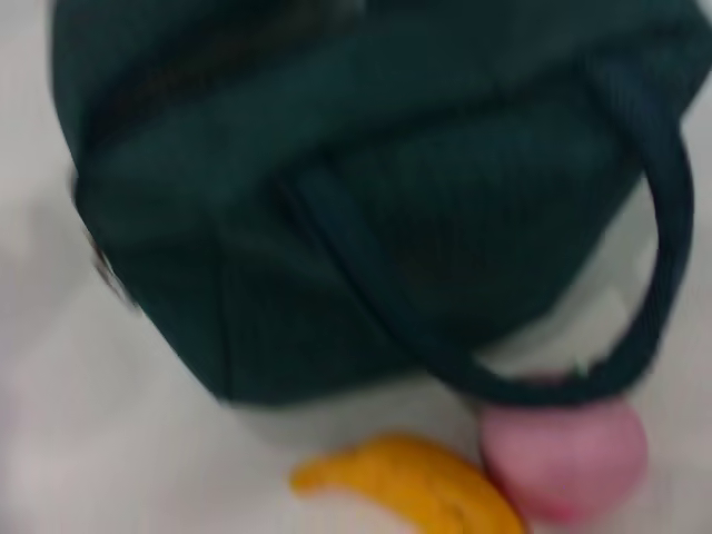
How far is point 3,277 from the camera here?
360 millimetres

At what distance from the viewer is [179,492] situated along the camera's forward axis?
28.9 cm

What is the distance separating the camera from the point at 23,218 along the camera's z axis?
380 millimetres

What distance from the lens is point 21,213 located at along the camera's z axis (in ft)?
1.253

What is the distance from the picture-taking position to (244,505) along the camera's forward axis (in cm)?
28.7

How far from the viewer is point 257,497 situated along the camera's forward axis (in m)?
0.287
